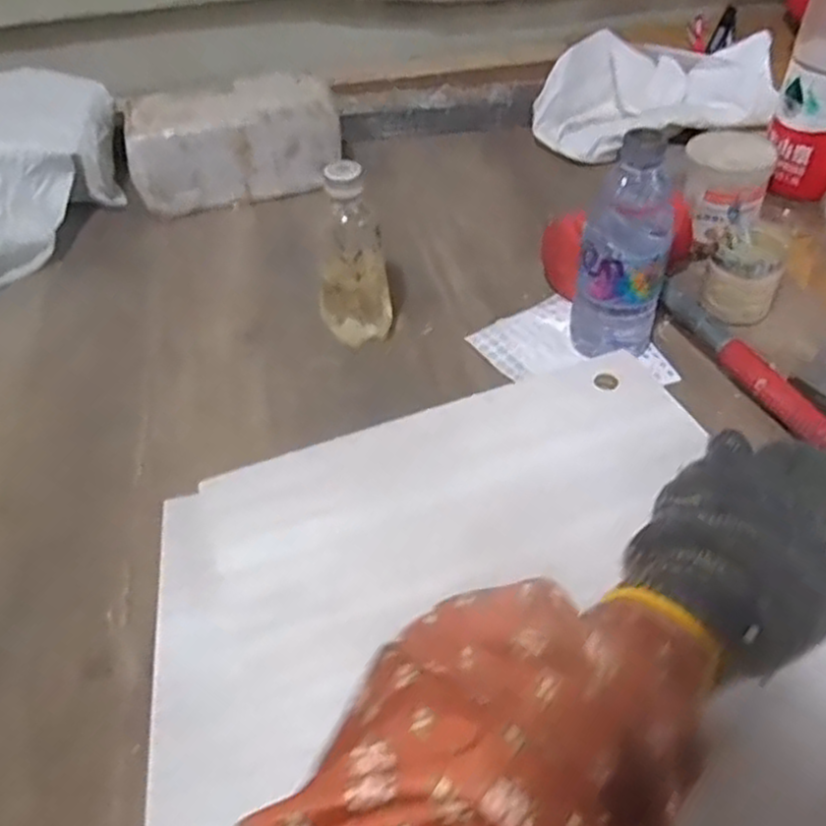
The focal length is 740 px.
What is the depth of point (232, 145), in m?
0.807
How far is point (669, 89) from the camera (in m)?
0.822
